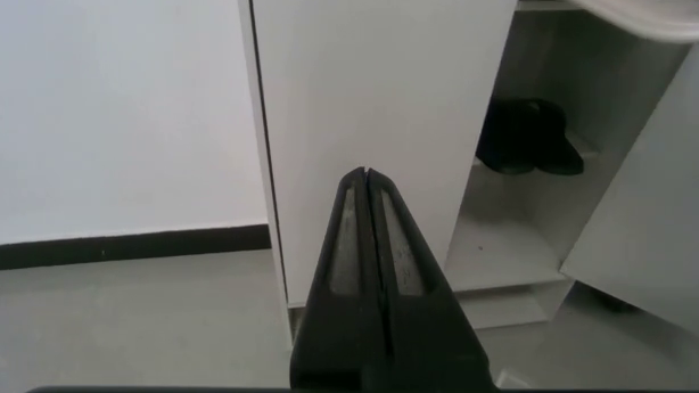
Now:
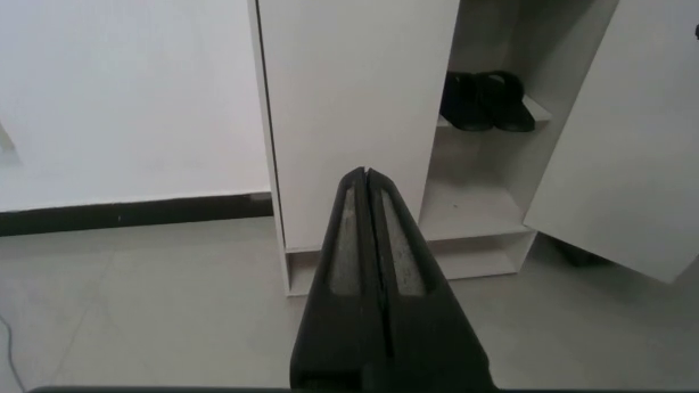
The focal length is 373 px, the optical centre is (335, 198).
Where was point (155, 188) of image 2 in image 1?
[142, 220]
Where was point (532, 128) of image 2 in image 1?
[580, 170]
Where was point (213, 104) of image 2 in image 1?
[206, 130]
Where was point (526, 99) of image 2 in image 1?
[569, 133]
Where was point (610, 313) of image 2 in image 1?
[660, 374]
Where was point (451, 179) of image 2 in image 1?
[477, 218]
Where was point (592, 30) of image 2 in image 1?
[662, 56]
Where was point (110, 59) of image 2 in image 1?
[87, 81]
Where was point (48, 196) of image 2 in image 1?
[22, 229]
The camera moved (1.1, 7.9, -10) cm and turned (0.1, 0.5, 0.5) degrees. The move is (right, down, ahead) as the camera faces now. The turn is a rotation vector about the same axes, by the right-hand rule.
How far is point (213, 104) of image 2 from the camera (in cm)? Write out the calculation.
In image 1: (206, 130)
Lens distortion: small
Corrected for the turn = (206, 130) rotated by (-0.1, -0.5, -0.5) degrees = (202, 132)
Parallax in y = 132 - 104 = 28 px
Pixels from centre = 132 - 198 = -66 px
Depth = (focal length * move down - pixels from centre * move ahead) / parallax = (373 * 7.9 - (-66) * (-10)) / 28 = (2946.7 - 660) / 28 = 2286.7 / 28 = 81.7 cm
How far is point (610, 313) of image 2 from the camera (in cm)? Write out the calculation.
In image 1: (660, 374)
Lens distortion: small
Corrected for the turn = (660, 374) rotated by (-0.1, -0.5, -0.5) degrees = (656, 371)
Parallax in y = 371 - 313 = 58 px
Pixels from centre = 371 - 198 = 173 px
Depth = (focal length * move down - pixels from centre * move ahead) / parallax = (373 * 7.9 - 173 * (-10)) / 58 = (2946.7 - (-1730)) / 58 = 4676.7 / 58 = 80.6 cm
